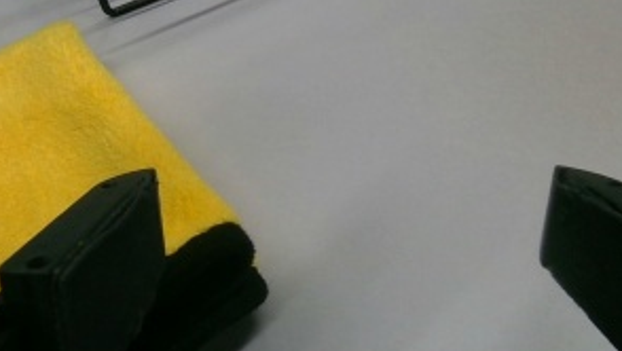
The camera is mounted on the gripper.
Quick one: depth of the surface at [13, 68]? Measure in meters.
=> About 0.202 meters.
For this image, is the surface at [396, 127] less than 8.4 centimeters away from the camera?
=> No.
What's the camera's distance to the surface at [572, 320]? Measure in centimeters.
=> About 15.7 centimeters.
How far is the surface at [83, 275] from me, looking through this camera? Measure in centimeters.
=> About 6.5 centimeters.
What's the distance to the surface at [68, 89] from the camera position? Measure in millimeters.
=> About 195 millimeters.
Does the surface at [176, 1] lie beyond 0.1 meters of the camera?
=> Yes.
